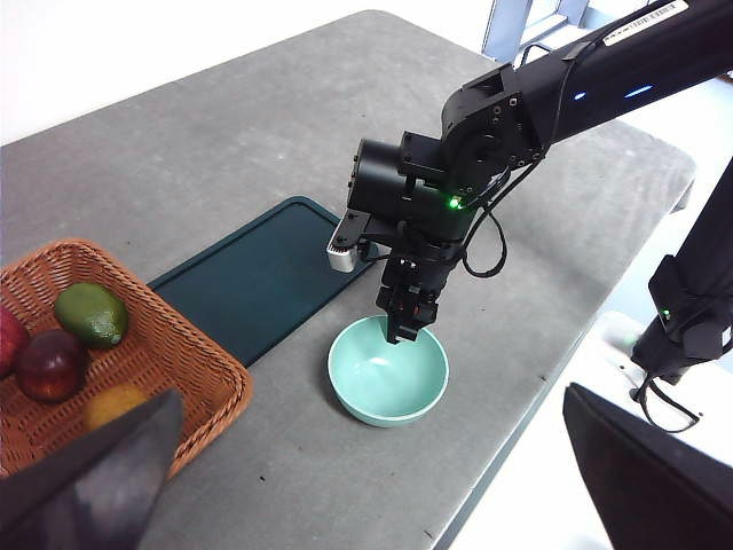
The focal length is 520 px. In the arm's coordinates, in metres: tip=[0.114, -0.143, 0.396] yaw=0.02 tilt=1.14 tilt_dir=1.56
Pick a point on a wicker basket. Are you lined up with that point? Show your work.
Wicker basket: at (196, 356)
Spot straight below the gripper: below the picture
Offset right in the picture ≈ -0.153 m
Offset up in the picture ≈ 0.232 m
Picture right, in the arm's axes = (cos(yaw), sin(yaw)) = (cos(0.02), sin(0.02)) = (1.000, 0.020)
Picture up, in the arm's axes = (-sin(yaw), cos(yaw)) = (-0.020, 1.000)
Move = offset right * picture right + offset up * picture up = -0.153 * (1.000, 0.020) + 0.232 * (-0.020, 1.000) = (-0.158, 0.229) m
Goal = tip + move = (0.114, -0.143) + (-0.158, 0.229) = (-0.044, 0.086) m
Distance to move = sqrt((-0.158)^2 + 0.229^2) = 0.278 m
Lined up (within 0.02 m)? 0.278 >= 0.02, so no
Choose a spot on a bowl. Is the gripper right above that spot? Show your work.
Bowl: at (388, 371)
Spot straight below the gripper: below the picture
Offset right in the picture ≈ 0.038 m
Offset up in the picture ≈ 0.255 m
Picture right, in the arm's axes = (cos(yaw), sin(yaw)) = (cos(0.02), sin(0.02)) = (1.000, 0.020)
Picture up, in the arm's axes = (-sin(yaw), cos(yaw)) = (-0.020, 1.000)
Move = offset right * picture right + offset up * picture up = 0.038 * (1.000, 0.020) + 0.255 * (-0.020, 1.000) = (0.033, 0.256) m
Goal = tip + move = (0.114, -0.143) + (0.033, 0.256) = (0.147, 0.113) m
Distance to move = sqrt(0.033^2 + 0.256^2) = 0.258 m
Lined up (within 0.02 m)? 0.258 >= 0.02, so no
